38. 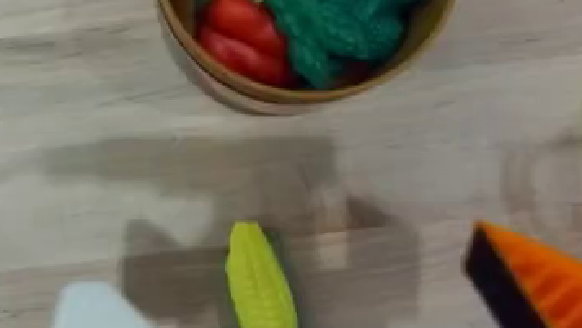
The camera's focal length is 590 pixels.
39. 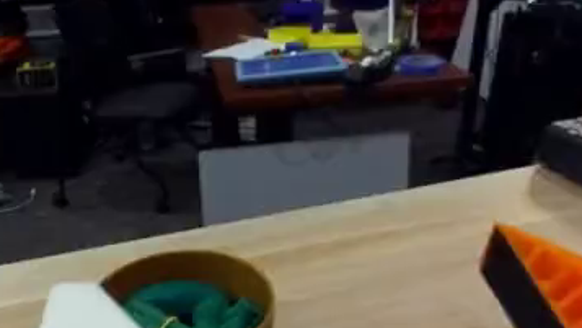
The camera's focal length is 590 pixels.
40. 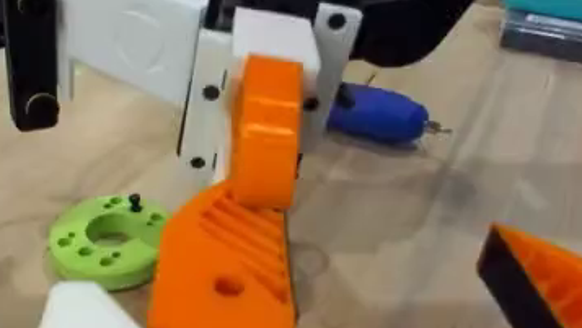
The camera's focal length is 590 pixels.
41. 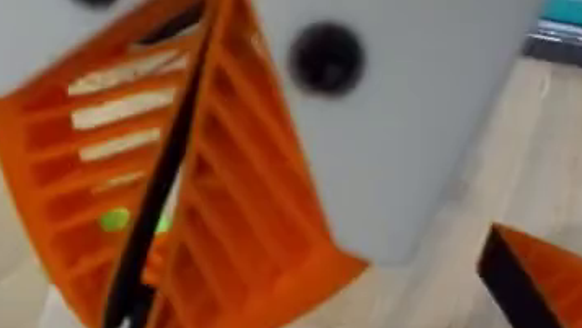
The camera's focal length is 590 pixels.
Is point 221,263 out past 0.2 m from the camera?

no

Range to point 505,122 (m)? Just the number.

0.640

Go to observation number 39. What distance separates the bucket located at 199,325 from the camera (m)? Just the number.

0.427

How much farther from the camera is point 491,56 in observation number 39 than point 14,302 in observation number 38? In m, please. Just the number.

2.552

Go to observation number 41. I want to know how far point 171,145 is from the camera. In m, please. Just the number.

0.126

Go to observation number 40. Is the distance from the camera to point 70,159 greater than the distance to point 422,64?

no

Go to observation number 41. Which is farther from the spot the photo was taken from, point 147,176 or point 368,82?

point 147,176

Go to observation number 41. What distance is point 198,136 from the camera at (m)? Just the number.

0.119

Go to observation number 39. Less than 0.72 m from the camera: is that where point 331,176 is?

no

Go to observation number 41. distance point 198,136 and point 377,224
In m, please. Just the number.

0.039

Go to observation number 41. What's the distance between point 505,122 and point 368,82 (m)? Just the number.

0.574

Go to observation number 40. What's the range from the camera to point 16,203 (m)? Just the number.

0.456

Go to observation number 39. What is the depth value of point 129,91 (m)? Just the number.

2.870

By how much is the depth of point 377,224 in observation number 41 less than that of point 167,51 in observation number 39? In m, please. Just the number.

2.990

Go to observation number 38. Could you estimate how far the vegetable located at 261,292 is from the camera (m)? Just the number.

0.322

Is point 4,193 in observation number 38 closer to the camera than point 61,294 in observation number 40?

no

